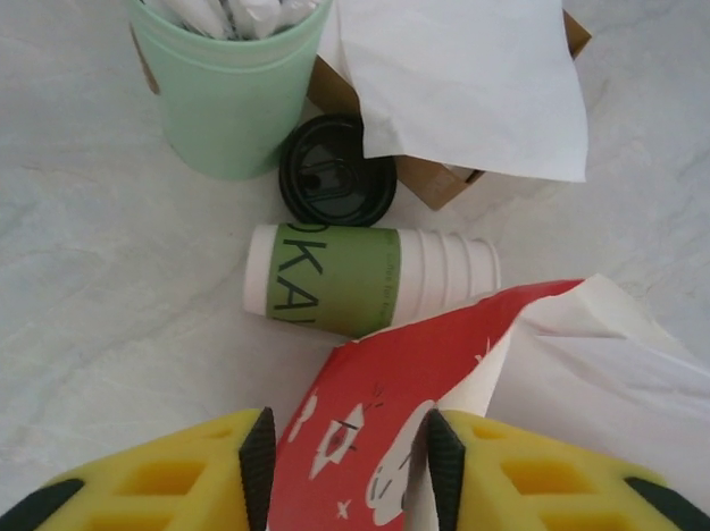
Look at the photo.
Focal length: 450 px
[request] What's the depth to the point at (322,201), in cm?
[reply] 34.1 centimetres
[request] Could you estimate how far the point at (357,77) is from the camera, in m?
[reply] 0.326 metres
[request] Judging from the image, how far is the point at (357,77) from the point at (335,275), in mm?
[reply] 153 millimetres
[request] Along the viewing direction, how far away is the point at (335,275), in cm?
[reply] 27.4 centimetres
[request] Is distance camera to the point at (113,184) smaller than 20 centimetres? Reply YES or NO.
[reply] NO
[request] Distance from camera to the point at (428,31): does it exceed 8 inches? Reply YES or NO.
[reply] YES
